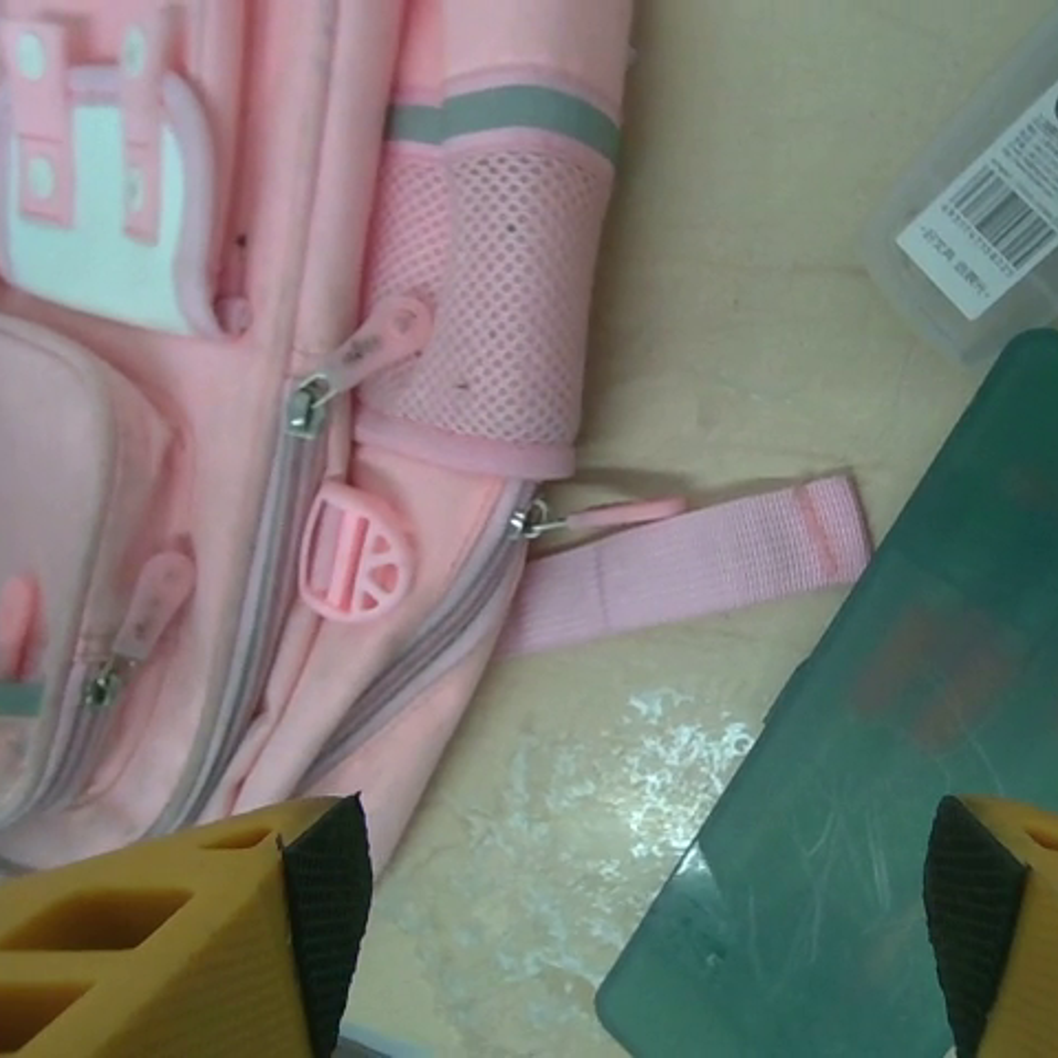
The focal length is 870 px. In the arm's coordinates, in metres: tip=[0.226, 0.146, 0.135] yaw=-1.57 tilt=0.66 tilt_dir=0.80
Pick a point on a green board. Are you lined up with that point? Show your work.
Green board: pixel (999, 706)
Going straight down, the gripper lands at: (890, 671)
Gap right in the picture: about 0.022 m
Gap up in the picture: about -0.006 m
Picture right, in the arm's axes = (cos(yaw), sin(yaw)) = (cos(-1.57), sin(-1.57)) = (0.001, -1.000)
Picture up, in the arm's axes = (-sin(yaw), cos(yaw)) = (1.000, 0.001)
Move = gap right * picture right + gap up * picture up = 0.022 * (0.001, -1.000) + (-0.006) * (1.000, 0.001) = (-0.006, -0.022) m
New position = tip + move = (0.226, 0.146) + (-0.006, -0.022) = (0.220, 0.124) m
Length of the move = sqrt((-0.006)^2 + (-0.022)^2) = 0.023 m
Lined up (within 0.02 m)? 0.023 >= 0.02, so no
